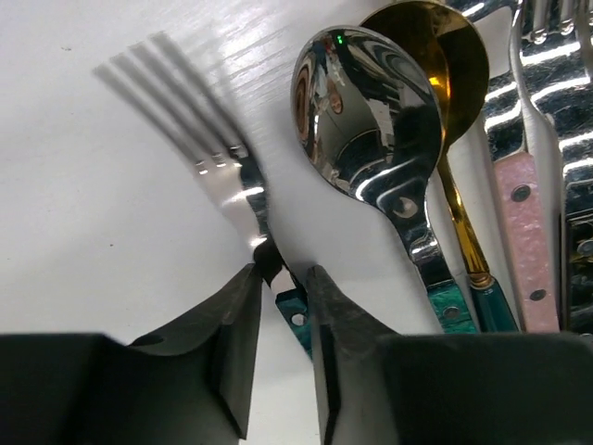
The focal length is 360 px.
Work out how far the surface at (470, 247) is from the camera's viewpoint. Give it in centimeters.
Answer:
13.1
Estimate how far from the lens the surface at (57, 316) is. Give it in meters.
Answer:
0.172
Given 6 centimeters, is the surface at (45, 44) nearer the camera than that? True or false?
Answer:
False.
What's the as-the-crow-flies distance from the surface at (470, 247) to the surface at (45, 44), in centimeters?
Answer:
15.6
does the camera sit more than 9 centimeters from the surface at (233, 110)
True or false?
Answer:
True.
